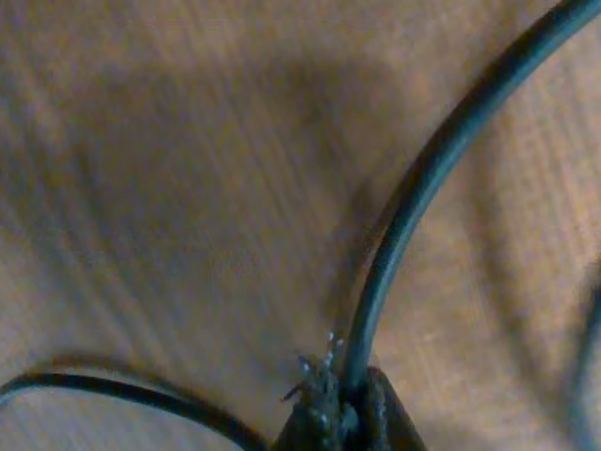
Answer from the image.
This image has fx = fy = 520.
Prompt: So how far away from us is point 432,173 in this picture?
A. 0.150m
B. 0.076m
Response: B. 0.076m

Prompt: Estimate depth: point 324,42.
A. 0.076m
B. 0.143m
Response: A. 0.076m

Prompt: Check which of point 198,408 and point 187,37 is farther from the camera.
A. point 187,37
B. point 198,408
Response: B. point 198,408

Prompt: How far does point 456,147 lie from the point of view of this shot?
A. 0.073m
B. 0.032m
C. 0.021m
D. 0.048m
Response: A. 0.073m

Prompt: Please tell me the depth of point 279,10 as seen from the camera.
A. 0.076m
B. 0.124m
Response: A. 0.076m

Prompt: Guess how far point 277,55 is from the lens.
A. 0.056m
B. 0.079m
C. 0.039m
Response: B. 0.079m

